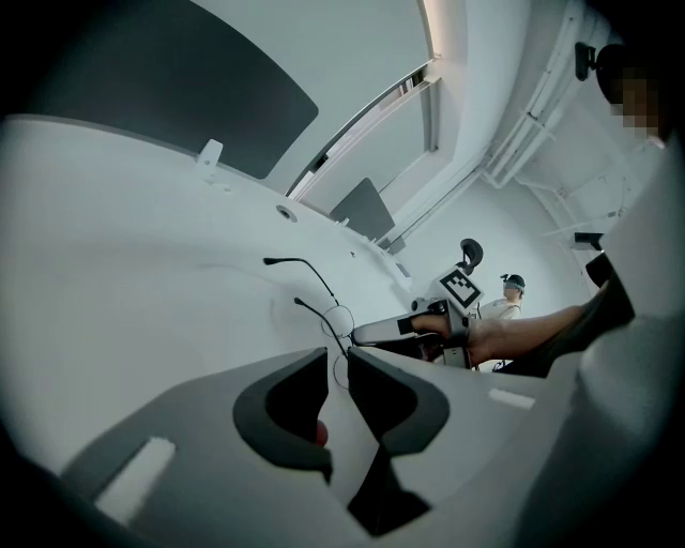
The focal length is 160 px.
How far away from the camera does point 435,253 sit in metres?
2.11

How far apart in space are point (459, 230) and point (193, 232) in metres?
2.67

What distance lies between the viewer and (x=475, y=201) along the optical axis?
1825 mm

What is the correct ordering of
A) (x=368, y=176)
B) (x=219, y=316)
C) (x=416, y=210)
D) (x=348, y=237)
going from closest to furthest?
(x=219, y=316) → (x=348, y=237) → (x=368, y=176) → (x=416, y=210)

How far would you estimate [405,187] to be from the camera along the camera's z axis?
51.35 inches

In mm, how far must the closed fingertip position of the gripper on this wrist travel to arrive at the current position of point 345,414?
129

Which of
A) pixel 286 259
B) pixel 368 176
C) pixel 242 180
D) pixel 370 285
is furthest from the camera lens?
pixel 368 176

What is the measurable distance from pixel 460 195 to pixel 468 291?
2609 mm

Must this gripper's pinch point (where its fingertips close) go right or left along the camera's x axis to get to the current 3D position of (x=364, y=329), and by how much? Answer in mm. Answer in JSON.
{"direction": "right", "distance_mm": 24}

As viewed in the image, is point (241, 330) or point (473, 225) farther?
point (473, 225)

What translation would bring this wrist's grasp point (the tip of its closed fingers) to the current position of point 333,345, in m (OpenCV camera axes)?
(-0.018, 0.054, 0.115)

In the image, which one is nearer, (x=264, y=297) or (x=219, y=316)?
(x=219, y=316)

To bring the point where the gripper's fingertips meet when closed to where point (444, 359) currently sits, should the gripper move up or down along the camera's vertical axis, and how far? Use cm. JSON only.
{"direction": "down", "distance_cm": 5.5}

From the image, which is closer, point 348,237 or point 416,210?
point 348,237

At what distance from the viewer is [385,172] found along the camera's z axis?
1.11 m

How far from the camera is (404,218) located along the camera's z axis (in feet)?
5.50

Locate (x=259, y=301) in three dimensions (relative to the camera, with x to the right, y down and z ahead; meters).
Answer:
(-0.096, 0.035, 0.181)

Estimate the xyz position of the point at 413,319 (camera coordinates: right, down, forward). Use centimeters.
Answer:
(9.4, 6.0, 19.0)

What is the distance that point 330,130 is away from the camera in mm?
547

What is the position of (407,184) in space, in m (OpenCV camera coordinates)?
(0.607, -0.792, 1.291)

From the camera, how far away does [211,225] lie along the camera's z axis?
0.611ft

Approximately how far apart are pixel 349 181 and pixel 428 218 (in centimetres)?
170.2

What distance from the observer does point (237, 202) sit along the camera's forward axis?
10.57 inches

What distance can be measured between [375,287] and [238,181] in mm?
532

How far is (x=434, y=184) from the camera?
131.9 centimetres

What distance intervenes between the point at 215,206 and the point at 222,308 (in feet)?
0.60

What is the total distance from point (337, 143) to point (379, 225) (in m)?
0.61
